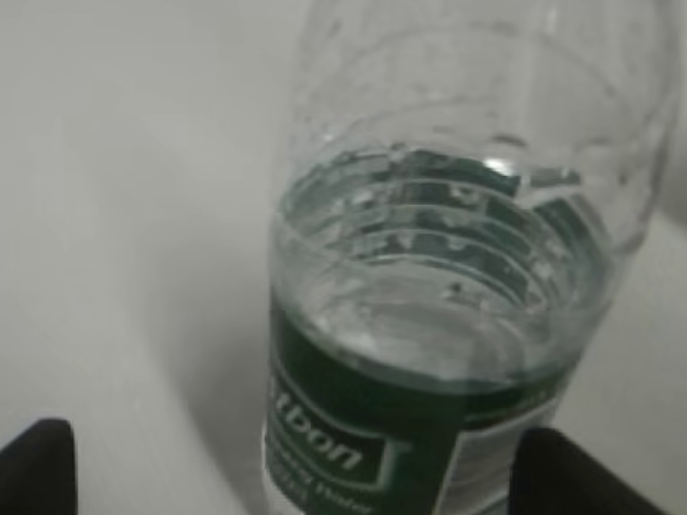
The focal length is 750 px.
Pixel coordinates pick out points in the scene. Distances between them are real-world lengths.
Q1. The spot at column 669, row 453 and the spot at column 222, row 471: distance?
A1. ~4.6 inches.

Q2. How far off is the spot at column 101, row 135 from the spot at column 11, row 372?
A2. ~4.6 inches.

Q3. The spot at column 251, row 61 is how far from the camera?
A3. ~13.3 inches.

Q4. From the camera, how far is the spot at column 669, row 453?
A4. ~8.0 inches.

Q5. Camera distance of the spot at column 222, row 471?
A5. ~7.4 inches.

